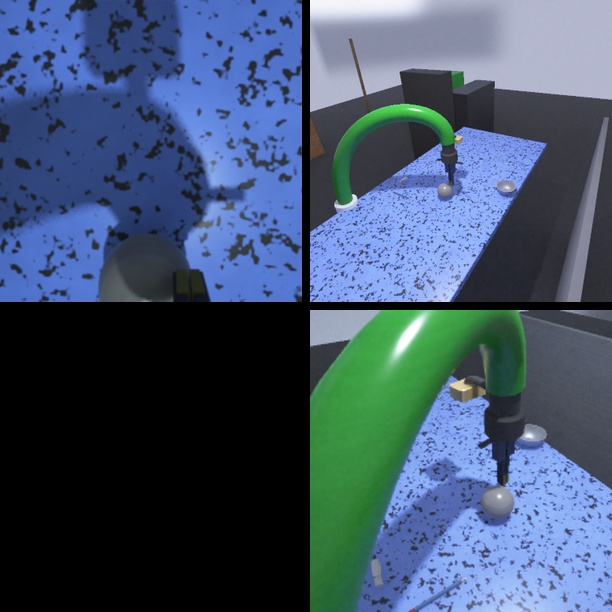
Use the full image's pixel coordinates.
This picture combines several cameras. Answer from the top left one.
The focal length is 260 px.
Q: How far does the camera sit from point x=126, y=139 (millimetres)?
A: Close to 217 mm.
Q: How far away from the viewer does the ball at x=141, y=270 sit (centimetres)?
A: Looks like 16.2 cm.
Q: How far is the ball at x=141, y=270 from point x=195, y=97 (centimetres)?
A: roughly 13.4 cm
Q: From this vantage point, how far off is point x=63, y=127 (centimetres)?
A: Looks like 21.9 cm.
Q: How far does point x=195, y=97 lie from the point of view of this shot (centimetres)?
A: Roughly 21.3 cm from the viewpoint.
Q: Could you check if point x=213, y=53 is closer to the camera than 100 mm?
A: No.
